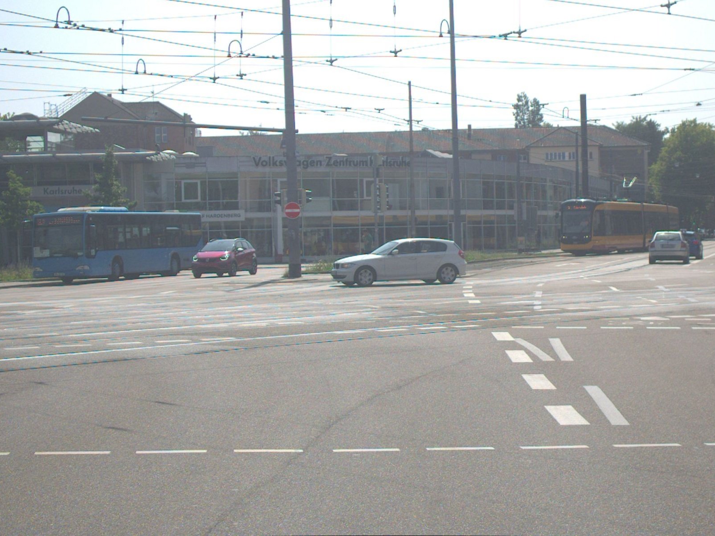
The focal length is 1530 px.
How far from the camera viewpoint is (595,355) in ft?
63.1

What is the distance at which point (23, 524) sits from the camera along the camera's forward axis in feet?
27.3

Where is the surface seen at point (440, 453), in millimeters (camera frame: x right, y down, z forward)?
(611, 1349, 11226)

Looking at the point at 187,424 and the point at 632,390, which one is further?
the point at 632,390

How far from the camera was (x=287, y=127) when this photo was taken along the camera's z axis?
55.7 meters

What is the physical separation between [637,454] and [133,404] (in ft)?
17.1

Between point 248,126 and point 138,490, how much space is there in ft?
155

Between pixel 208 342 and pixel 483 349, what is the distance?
4057mm

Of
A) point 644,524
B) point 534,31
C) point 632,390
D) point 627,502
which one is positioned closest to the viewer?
point 644,524

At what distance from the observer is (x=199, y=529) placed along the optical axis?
813cm

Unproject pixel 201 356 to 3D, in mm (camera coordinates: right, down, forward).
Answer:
(-1950, 1098, 19210)

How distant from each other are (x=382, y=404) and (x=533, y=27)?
1822cm

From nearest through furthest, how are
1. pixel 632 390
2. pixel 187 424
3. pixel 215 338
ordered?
pixel 187 424
pixel 632 390
pixel 215 338

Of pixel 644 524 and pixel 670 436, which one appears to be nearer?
pixel 644 524

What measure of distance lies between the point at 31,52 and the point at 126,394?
55.9ft

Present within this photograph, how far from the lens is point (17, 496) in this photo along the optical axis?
363 inches

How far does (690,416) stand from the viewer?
44.1 feet

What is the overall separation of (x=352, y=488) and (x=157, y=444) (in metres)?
2.46

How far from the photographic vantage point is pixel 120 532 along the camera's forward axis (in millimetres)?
8007

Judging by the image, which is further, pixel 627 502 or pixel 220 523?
pixel 627 502

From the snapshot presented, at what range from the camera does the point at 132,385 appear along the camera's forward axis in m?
16.0

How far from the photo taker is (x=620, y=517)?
8593 mm

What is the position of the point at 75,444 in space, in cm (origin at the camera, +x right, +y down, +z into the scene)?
(-213, 133, 1160)
